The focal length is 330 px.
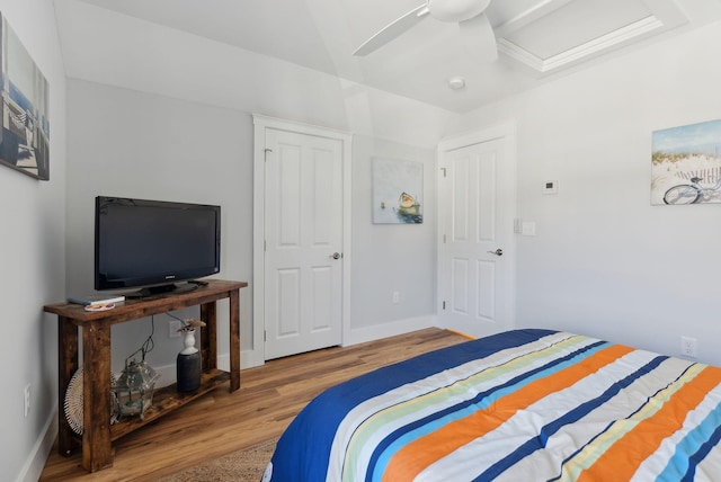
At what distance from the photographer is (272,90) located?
106 inches

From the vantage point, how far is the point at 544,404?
106cm

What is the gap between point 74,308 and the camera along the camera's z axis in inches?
65.0

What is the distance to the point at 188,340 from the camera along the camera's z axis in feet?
7.14

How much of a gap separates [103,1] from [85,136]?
0.81m

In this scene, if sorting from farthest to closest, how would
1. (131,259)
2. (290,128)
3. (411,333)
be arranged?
1. (411,333)
2. (290,128)
3. (131,259)

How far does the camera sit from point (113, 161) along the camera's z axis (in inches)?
89.1

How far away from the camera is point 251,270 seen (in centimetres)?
284

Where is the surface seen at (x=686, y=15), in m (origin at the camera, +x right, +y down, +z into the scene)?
(1.99, -1.38, 2.02)

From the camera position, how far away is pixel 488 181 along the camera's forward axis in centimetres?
342

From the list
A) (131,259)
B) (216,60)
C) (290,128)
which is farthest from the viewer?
(290,128)

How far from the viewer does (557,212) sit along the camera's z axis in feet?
9.45

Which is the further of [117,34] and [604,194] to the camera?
[604,194]

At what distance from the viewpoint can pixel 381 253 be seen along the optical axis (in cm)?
363

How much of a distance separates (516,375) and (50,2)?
2934 millimetres

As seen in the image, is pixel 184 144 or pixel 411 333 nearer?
pixel 184 144

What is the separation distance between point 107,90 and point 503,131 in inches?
128

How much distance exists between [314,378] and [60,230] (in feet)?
6.40

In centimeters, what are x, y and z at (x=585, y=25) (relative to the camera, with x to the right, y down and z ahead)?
(151, -145, 223)

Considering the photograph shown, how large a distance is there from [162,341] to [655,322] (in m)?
3.54

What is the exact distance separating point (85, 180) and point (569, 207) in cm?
363

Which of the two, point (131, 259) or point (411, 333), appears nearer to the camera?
point (131, 259)

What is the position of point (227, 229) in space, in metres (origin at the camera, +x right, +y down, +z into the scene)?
(-1.09, -0.10, 2.71)
